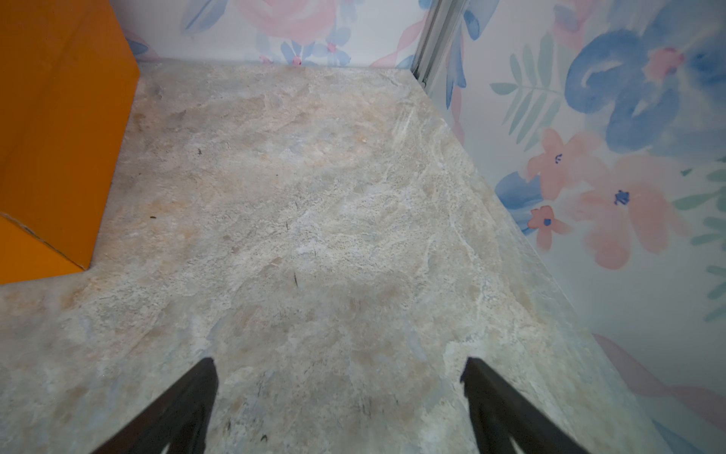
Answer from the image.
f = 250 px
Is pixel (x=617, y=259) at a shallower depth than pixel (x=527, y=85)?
yes
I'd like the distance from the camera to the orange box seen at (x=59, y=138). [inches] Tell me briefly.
Roughly 6.6 inches from the viewpoint.
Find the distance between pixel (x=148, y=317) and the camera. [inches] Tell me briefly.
Estimated at 6.7 inches.
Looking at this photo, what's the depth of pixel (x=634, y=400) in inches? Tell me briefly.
Estimated at 7.6 inches.
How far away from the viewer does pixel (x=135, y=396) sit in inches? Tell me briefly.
It's about 5.8 inches away.
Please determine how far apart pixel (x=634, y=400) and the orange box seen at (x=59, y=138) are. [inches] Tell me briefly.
Close to 17.5 inches.
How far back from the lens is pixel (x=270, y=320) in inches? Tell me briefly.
Approximately 7.2 inches.
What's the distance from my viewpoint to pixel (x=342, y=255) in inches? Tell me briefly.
I'd say 8.6 inches.
